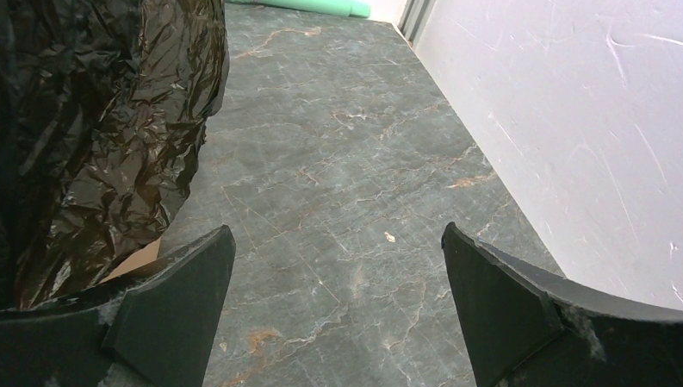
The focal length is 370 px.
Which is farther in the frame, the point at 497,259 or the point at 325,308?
the point at 325,308

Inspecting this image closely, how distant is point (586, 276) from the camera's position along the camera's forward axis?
0.334m

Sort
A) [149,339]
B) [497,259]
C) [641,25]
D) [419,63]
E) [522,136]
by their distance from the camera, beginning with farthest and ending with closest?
[419,63] → [522,136] → [641,25] → [497,259] → [149,339]

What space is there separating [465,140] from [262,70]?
23.3 centimetres

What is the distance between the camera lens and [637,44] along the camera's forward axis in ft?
0.961

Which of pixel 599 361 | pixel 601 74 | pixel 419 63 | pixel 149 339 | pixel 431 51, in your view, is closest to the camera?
pixel 599 361

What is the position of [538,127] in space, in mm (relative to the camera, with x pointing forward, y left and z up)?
(380, -203, 68)

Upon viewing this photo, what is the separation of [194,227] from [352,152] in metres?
0.158

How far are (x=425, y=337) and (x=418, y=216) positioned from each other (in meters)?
0.103

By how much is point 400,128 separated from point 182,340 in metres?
0.328

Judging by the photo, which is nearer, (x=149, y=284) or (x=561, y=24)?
(x=149, y=284)

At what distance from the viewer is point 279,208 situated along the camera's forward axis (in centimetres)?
28.7

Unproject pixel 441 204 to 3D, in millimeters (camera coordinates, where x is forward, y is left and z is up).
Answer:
(333, -89, -10)

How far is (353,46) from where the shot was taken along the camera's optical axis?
484 millimetres

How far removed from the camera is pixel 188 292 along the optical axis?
0.106 m

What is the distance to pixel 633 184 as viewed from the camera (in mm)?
299

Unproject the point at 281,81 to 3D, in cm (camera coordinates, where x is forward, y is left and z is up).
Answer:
(39.5, 6.4, 11.9)

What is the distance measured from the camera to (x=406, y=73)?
0.472 meters

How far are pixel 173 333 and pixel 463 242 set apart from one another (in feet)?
0.308

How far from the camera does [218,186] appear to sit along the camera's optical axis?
0.939 feet

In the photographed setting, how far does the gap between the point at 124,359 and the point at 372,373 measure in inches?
7.03

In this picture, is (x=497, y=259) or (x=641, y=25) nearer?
(x=497, y=259)

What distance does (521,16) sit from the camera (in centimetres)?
39.5
